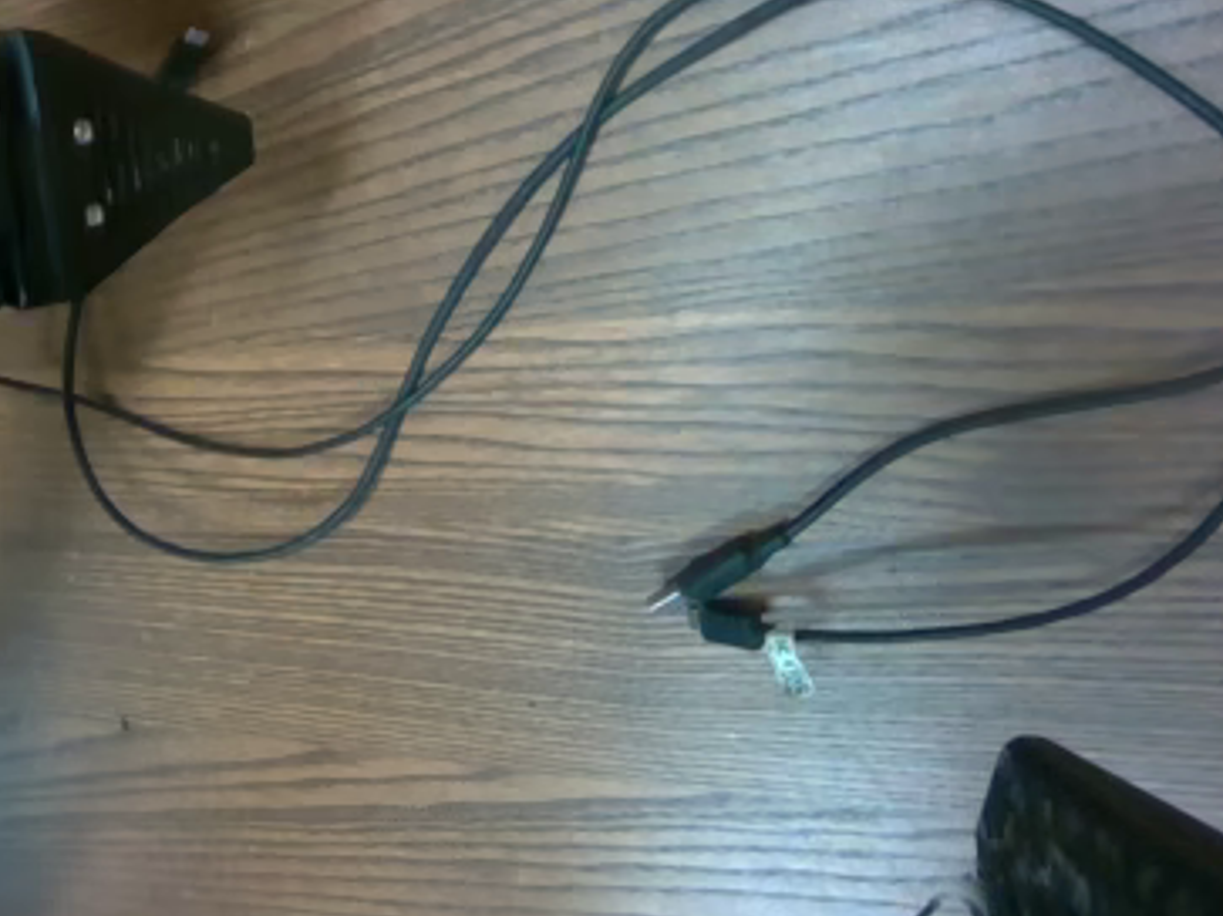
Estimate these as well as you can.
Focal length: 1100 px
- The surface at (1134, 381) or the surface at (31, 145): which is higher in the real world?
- the surface at (31, 145)
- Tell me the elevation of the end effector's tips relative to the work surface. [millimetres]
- 258 millimeters
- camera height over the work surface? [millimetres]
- 334 millimeters
